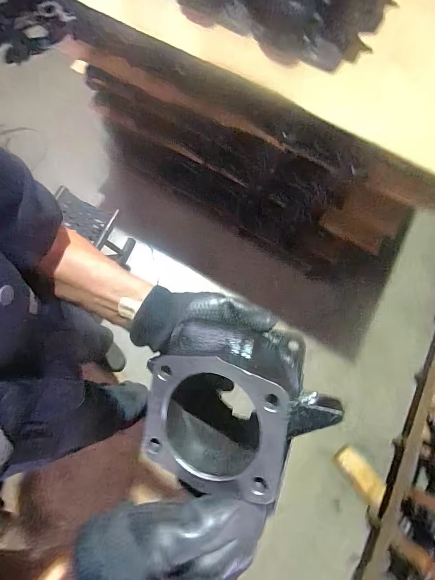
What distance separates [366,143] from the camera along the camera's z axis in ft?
2.427

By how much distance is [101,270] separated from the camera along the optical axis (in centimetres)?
33.4

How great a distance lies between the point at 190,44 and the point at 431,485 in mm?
1539

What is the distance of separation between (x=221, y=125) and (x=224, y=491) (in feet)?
3.005

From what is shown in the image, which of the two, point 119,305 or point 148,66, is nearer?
point 119,305

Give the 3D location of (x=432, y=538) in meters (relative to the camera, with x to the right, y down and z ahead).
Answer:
(0.644, 0.742, 1.027)

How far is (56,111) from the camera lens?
1.525 metres

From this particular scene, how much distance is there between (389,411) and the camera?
4.323 ft

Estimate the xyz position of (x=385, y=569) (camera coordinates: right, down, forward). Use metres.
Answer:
(0.541, 0.901, 1.106)

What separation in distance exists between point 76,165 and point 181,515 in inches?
59.07

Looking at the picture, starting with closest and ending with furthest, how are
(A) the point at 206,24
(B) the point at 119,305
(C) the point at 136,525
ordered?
(C) the point at 136,525
(B) the point at 119,305
(A) the point at 206,24

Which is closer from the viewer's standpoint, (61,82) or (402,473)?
(402,473)

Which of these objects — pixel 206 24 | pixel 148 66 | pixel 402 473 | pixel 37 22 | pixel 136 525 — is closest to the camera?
pixel 136 525

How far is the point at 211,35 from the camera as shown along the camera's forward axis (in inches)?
29.28

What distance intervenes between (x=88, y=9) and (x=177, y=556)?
1079 millimetres

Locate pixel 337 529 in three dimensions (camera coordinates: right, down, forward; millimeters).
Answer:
(435, 868, 1224)

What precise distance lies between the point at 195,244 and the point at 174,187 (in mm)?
281

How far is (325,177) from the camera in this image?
85.4 cm

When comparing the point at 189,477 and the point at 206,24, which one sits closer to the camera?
the point at 189,477

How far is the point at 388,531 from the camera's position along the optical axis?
44.16 inches

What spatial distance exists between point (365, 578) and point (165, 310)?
1.376 m

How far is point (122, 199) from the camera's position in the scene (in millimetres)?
1400

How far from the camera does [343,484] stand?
1.244m
